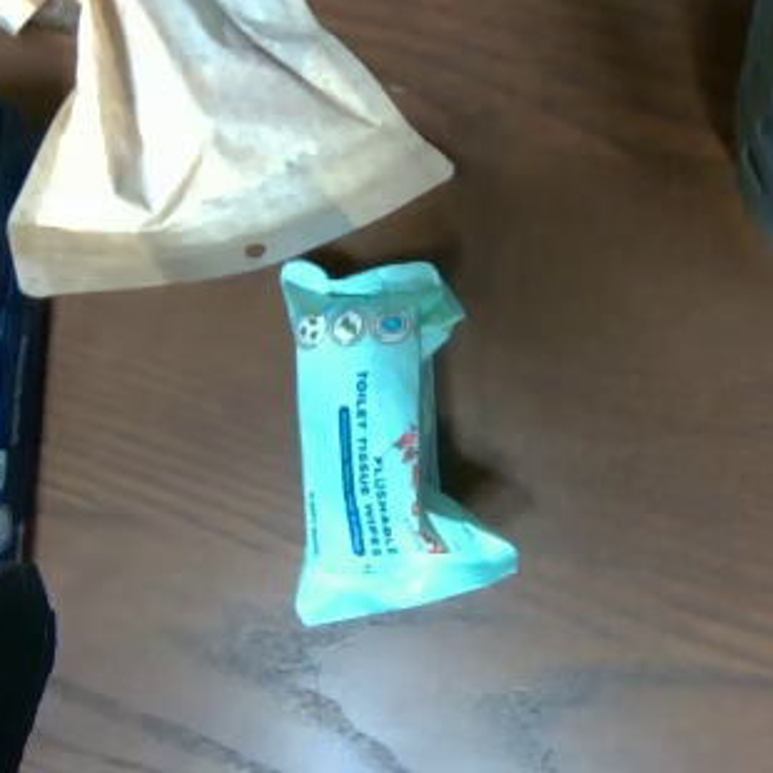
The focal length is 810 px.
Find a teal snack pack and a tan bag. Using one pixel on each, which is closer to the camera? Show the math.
Teal snack pack: at (402, 549), depth ≈ 26.0 cm
Tan bag: at (235, 148), depth ≈ 30.1 cm
Comparison: 26.0 < 30.1
Closer: teal snack pack
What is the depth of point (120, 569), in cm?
31.1
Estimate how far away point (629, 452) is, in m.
0.306
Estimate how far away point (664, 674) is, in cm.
29.3
